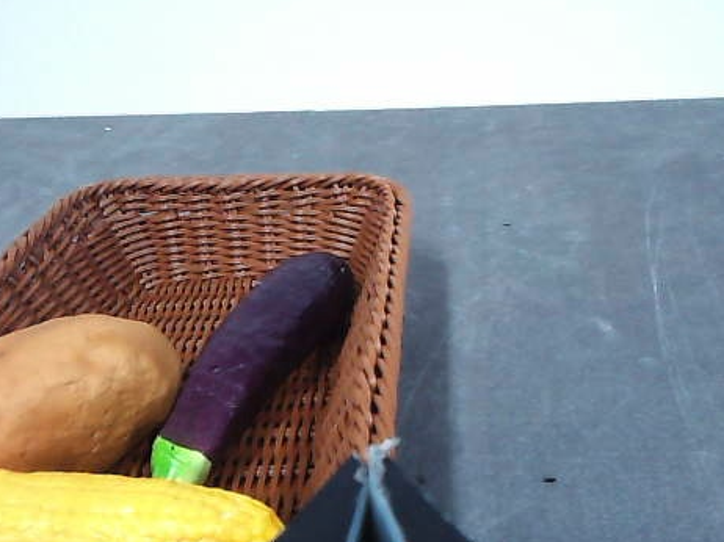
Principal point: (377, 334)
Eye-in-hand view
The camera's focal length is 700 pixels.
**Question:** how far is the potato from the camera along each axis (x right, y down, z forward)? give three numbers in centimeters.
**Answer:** [-11.2, 2.0, 25.1]

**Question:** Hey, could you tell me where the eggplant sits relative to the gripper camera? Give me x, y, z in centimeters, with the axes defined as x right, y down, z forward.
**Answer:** [-3.6, -1.4, 32.8]

